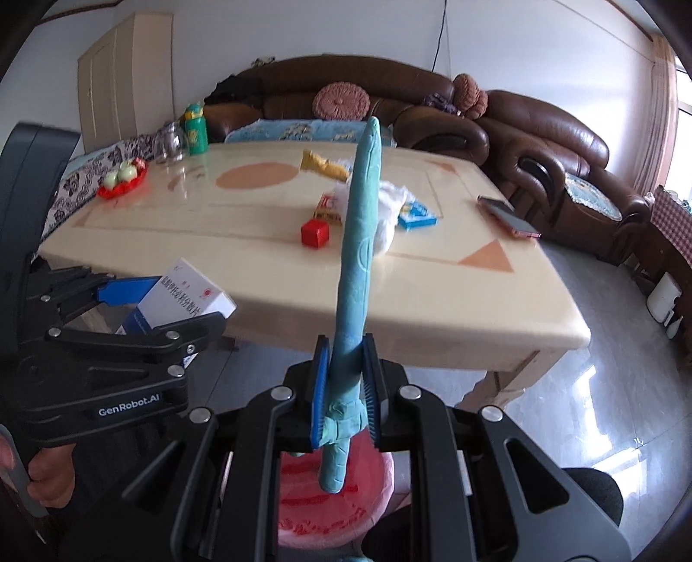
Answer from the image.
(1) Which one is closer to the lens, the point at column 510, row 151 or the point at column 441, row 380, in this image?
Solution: The point at column 441, row 380
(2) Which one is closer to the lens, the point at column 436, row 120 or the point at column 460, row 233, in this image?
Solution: The point at column 460, row 233
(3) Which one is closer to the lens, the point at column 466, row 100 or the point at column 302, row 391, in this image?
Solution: The point at column 302, row 391
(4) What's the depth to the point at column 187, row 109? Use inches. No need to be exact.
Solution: About 27 inches
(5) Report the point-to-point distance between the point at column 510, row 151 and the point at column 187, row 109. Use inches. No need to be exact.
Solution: About 58 inches
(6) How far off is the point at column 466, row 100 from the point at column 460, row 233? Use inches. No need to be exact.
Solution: About 64 inches
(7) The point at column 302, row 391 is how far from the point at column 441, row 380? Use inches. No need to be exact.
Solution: About 29 inches
